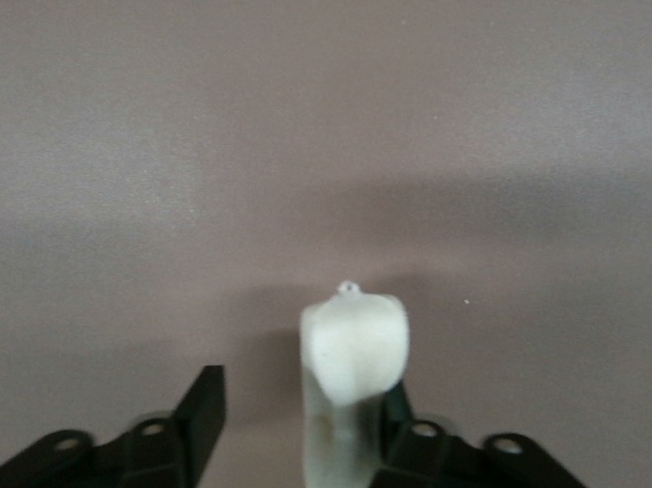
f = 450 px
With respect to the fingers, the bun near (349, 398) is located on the right.
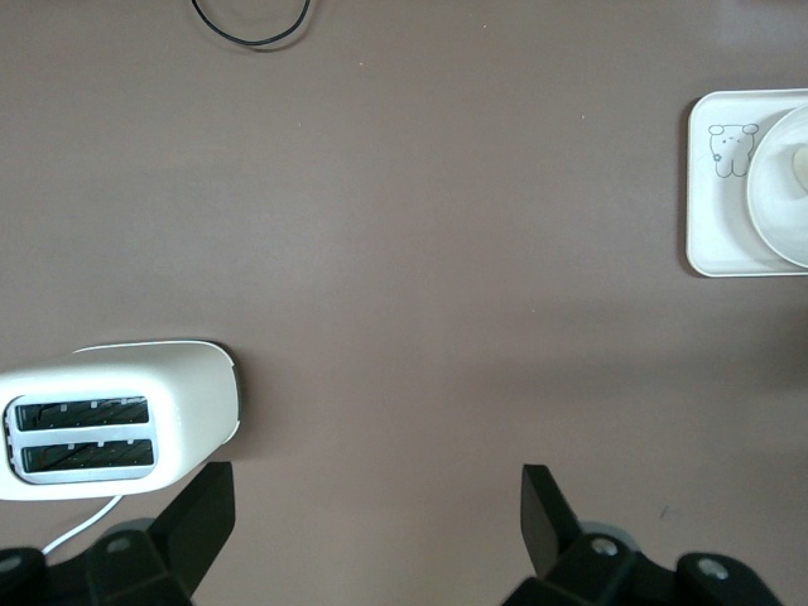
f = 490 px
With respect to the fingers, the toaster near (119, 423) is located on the left.
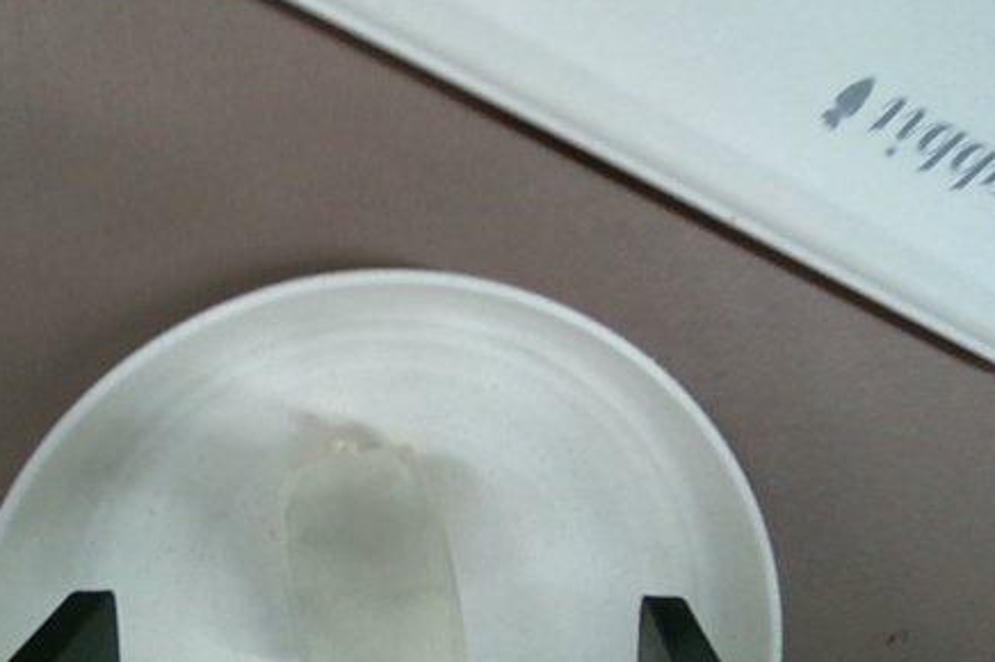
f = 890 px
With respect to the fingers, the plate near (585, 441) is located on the right.
